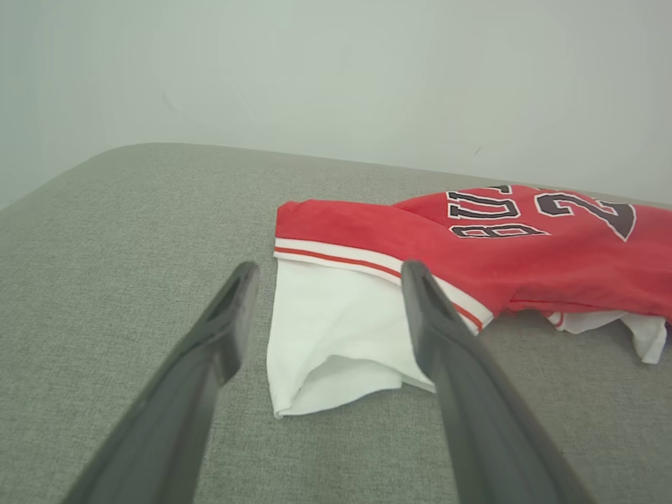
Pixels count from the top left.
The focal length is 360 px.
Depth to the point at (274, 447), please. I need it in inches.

The camera is 7.0 inches from the point at (274, 447).

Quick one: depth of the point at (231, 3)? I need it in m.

The point at (231, 3) sits about 0.570 metres away.

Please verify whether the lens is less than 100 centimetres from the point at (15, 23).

Yes.

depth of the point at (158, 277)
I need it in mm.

I'd estimate 252 millimetres.

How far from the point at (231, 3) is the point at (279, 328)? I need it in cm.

roughly 58.1 centimetres

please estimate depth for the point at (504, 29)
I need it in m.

The camera is 0.581 metres from the point at (504, 29).

